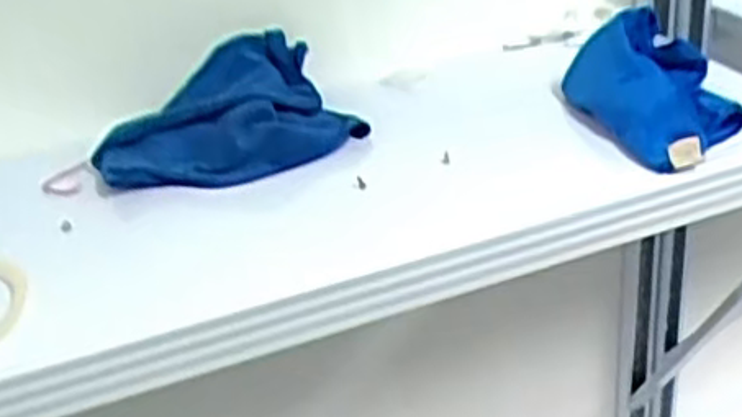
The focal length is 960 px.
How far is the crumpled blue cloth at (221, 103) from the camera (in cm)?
96.0
